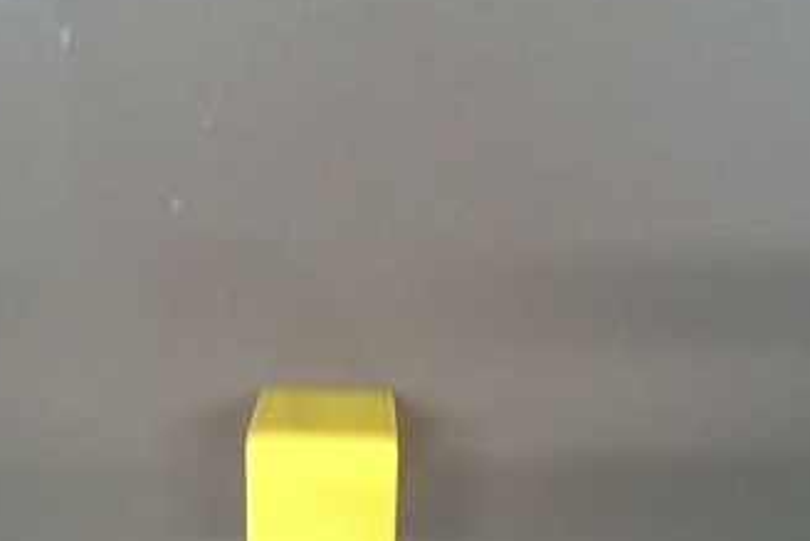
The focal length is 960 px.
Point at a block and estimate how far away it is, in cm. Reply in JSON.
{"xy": [322, 485], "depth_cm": 31.0}
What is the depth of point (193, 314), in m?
0.35
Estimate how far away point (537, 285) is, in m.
0.34
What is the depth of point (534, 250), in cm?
33.6
